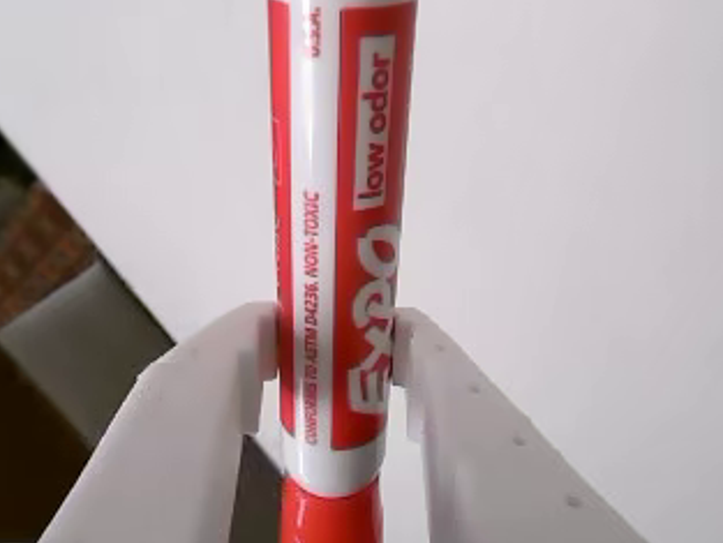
Please tell me the depth of the spot at [564, 356] as seen from the camera. Answer in centimeters. Leave out the unit.
32.7
Can you tell how far the red marker seen at [347, 216] is from the camera? Answer in centimeters. Leave out the unit.
12.4
I need the actual distance from the spot at [285, 317] to the spot at [507, 370], not the on-screen one. Answer in centimeters. Leave out the unit.
22.3
Between the spot at [719, 160] and the red marker seen at [347, 216], what's the distance? Answer in centimeters. Leave out the unit.
16.7
Can you tell how far the spot at [719, 160] is from the camera? Answer in centimeters. Leave out the unit.
24.7
From the camera, how far is the spot at [507, 370]? Answer in centimeters. Leave out the unit.
34.6
